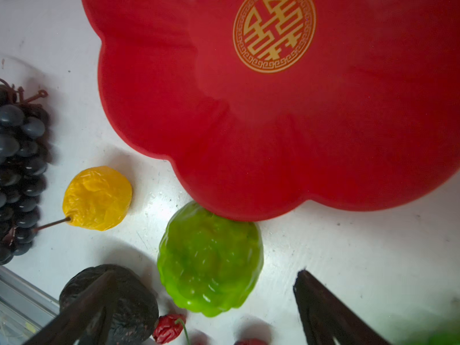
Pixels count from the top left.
With image x growing to the right, if the target is the gold emblem and the gripper is at the yellow fruit near (99, 192), is the error (target x minus gripper x) negative or positive? positive
Pick the item nearer the photo's right edge: the yellow fruit near (99, 192) or the gold emblem? the gold emblem
If you read the image row by row starting at the bottom edge, which of the bumpy lime-green ball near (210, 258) or the yellow fruit near (99, 192) comes up first? the bumpy lime-green ball
